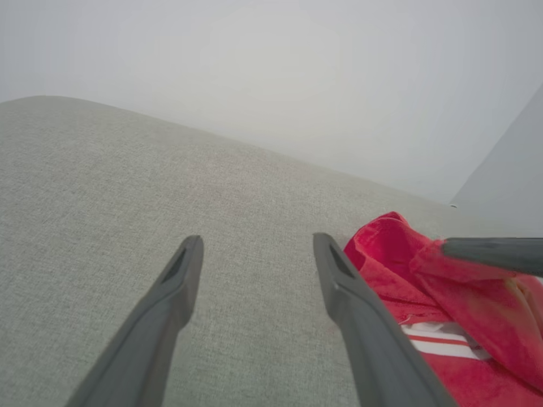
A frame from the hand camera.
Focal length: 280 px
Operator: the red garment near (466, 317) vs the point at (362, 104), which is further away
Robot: The point at (362, 104)
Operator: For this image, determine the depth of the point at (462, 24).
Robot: 19.8 in
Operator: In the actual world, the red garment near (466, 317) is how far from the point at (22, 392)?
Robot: 11.8 in
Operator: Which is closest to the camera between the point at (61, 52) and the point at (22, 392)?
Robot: The point at (22, 392)
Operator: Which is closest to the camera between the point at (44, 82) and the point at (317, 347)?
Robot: The point at (317, 347)
